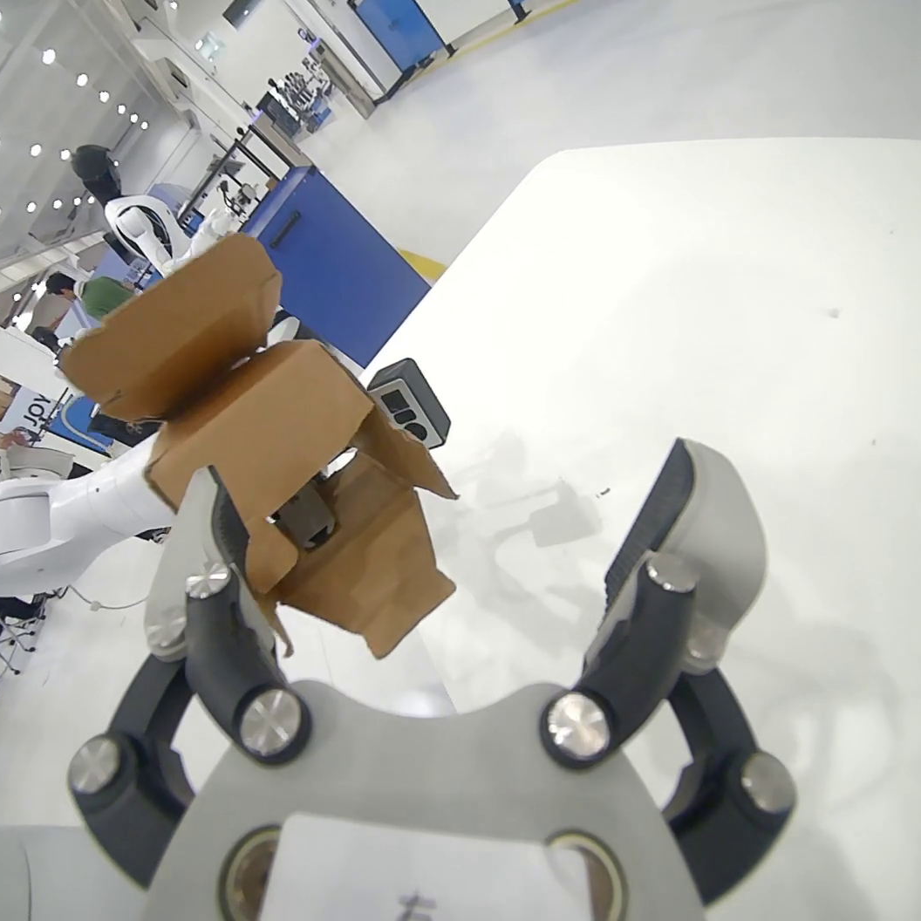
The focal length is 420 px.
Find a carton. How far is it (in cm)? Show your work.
Pixel: (177, 356)
Opposite edges: (146, 291), (416, 623)
Size in pixels = √((416 - 146)² + (623 - 291)²) = 428 px
Real size ≈ 16.3 cm
Distance from the camera = focal length · real size / size in pixels = 420 · 16.3 / 428 = 16.0 cm
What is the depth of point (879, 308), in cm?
28.0
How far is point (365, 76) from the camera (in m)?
5.169
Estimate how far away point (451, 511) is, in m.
0.438
